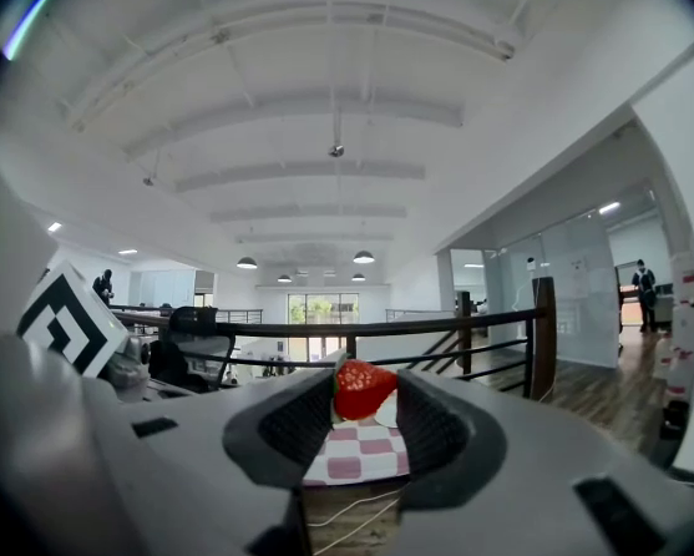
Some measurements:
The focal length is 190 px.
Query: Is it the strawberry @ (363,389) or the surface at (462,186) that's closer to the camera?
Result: The strawberry @ (363,389)
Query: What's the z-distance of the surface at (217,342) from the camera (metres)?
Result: About 0.9m
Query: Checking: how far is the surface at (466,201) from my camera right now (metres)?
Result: About 2.1m
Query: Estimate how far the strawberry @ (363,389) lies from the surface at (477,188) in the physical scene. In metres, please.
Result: About 2.6m
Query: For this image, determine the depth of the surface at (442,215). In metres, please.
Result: About 2.9m
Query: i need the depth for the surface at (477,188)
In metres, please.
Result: About 1.9m
